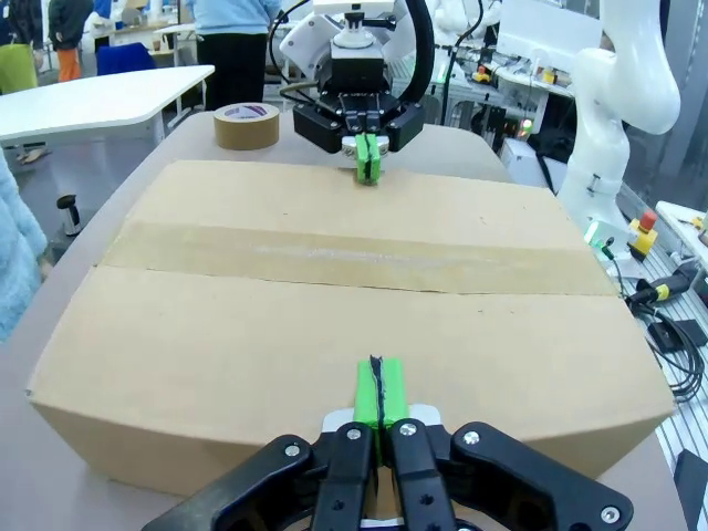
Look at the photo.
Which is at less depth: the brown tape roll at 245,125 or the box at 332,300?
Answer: The box.
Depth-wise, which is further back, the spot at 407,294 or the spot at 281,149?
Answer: The spot at 281,149.
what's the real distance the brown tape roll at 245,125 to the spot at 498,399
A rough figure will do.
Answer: 55 centimetres.
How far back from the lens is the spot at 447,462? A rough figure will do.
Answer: 10 centimetres.
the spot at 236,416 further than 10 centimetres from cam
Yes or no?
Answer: Yes.
